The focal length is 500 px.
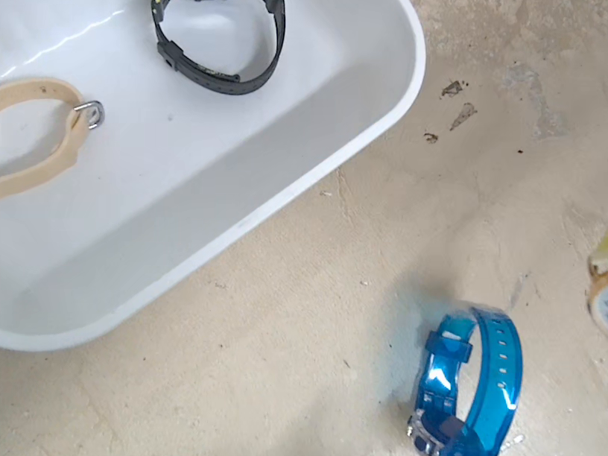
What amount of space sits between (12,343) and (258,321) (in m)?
0.117

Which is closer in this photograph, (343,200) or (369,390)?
(369,390)

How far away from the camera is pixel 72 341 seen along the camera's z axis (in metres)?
0.187

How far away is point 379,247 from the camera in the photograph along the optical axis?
0.287 metres

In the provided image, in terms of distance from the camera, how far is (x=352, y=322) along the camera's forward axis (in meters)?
0.275

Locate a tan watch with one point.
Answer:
(7,141)

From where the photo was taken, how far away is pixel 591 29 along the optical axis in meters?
0.350

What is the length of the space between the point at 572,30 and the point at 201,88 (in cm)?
26.0

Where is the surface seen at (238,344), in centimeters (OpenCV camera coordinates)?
(-3.5, 5.7, 26.2)

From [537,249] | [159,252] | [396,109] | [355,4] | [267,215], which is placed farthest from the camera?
[537,249]

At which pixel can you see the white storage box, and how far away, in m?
[115,222], 0.262 m

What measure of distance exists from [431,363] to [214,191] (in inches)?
5.77

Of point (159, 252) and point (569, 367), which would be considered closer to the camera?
point (159, 252)

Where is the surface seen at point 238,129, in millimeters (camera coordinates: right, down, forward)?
(-37, -53, 286)

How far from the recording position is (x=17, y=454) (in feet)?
0.769

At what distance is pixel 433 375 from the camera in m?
0.270

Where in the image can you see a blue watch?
(467,390)

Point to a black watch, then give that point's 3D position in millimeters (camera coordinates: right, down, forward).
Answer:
(220, 13), at (-50, -120, 299)

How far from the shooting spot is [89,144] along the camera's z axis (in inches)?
10.54

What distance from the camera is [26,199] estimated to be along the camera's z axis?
25.6 centimetres

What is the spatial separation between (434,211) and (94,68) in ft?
0.680
